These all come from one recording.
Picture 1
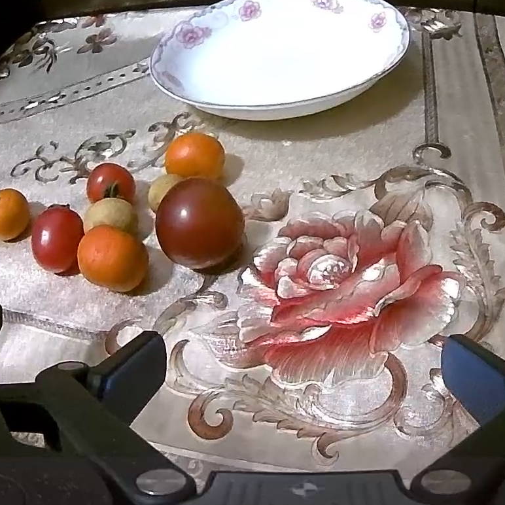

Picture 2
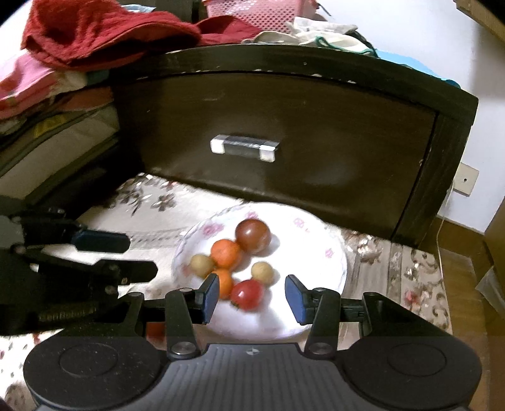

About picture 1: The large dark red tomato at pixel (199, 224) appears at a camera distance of 20.9 cm.
